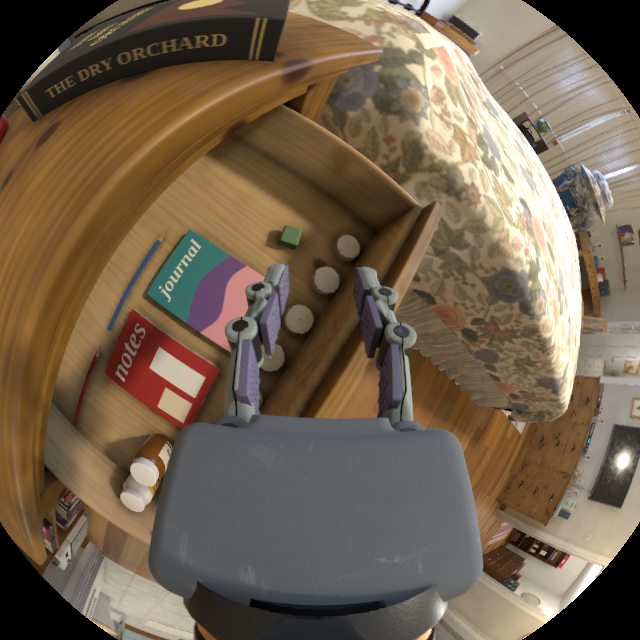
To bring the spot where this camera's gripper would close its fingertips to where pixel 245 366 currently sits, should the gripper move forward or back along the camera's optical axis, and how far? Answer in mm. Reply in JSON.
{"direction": "back", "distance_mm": 59}

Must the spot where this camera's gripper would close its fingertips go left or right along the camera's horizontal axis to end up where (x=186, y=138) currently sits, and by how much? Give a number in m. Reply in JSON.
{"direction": "left", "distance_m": 0.077}

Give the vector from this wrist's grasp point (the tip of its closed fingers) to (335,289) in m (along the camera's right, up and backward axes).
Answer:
(0.020, 0.026, -0.173)

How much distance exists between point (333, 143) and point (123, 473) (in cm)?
56.7

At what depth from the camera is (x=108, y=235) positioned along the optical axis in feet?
0.30

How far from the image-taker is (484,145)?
0.35 m

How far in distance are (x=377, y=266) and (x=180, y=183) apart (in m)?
0.31

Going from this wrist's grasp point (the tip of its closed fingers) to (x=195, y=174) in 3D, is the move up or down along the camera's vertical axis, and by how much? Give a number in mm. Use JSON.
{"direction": "up", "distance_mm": 208}

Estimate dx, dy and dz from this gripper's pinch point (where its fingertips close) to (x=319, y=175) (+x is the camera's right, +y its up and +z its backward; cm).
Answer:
(-0.2, 20.2, -15.7)

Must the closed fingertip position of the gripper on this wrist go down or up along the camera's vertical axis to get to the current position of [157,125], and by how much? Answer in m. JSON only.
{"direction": "up", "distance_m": 0.087}

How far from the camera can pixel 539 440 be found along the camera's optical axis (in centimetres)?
152.0

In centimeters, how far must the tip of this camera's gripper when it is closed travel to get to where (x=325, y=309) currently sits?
18.2

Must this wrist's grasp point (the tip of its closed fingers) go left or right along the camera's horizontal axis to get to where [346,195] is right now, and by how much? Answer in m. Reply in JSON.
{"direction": "right", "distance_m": 0.039}

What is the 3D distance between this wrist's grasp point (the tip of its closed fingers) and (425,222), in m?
0.18

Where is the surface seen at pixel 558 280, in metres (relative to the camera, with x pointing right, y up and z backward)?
(0.906, 0.150, -0.515)

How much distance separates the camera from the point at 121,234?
120mm

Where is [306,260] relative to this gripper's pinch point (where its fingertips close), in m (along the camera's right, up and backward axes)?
(-0.020, 0.068, -0.176)

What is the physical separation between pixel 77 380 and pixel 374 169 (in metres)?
0.52

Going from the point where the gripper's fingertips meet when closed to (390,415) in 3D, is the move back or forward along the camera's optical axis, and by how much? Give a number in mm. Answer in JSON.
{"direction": "back", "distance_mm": 65}

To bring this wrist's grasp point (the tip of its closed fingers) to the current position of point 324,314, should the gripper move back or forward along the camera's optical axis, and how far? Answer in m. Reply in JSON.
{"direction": "forward", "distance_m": 0.172}
